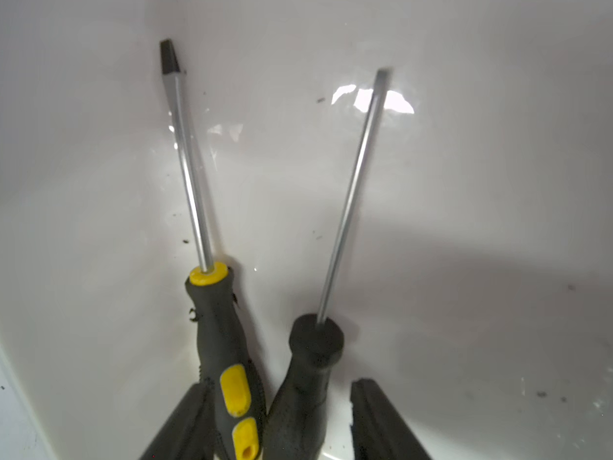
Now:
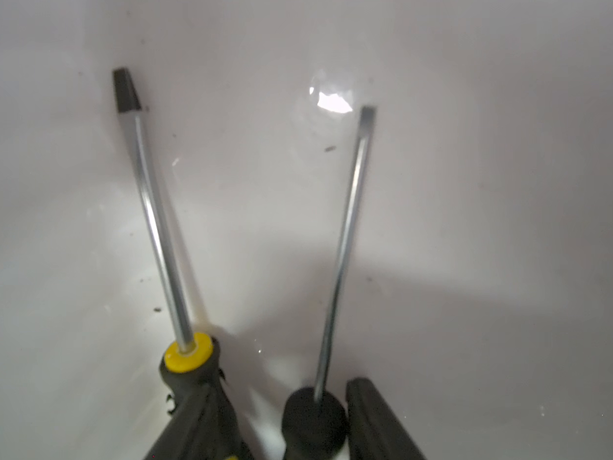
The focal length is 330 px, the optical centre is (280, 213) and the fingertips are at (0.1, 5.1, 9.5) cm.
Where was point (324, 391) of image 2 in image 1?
[325, 318]
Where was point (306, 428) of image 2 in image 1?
[309, 341]
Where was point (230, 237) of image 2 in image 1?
[250, 184]
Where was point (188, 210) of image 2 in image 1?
[212, 156]
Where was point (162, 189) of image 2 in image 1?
[193, 138]
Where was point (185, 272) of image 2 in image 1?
[208, 212]
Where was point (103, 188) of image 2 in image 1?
[147, 135]
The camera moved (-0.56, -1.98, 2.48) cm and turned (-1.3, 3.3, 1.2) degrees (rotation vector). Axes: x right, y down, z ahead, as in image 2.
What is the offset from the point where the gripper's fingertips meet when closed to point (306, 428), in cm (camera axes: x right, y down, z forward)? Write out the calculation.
Same point in image 1: (309, 341)
Lens distortion: small
Corrected for the turn = (309, 341) rotated by (1.3, -3.3, -1.2) degrees = (292, 332)
Parallax in y = 332 - 428 = -96 px
Pixels from centre = 332 - 213 = 119 px
Depth = (focal length * move down - pixels from centre * move ahead) / parallax = (330 * (-1.98) - 119 * 2.48) / (-96) = (-653.4 - 295.12) / (-96) = -948.52 / (-96) = 9.9 cm
Right of the camera ~ 0.8 cm
Down from the camera ~ 6.0 cm
From the fingertips = (right, down, depth) - fingertips = (0.8, 6.0, 9.9) - (0.1, 5.1, 9.5) = (0.7, 0.9, 0.4) cm
Between the fingers? maybe
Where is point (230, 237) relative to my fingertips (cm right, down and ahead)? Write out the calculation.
Same point in image 1: (250, 184)
Lens distortion: small, but non-square pixels can throw off triangulation
Depth ~ 8.6 cm
Right of the camera = (x - centre x) * depth / focal length = (230 - 280) * 8.6 / 330 = -1.3 cm
Down from the camera = (y - centre y) * depth / focal length = (237 - 213) * 8.6 / 330 = 0.6 cm
From the fingertips = (right, down, depth) - fingertips = (-1.3, 0.6, 8.6) - (0.1, 5.1, 9.5) = (-1.4, -4.5, -0.9) cm
Between the fingers? no
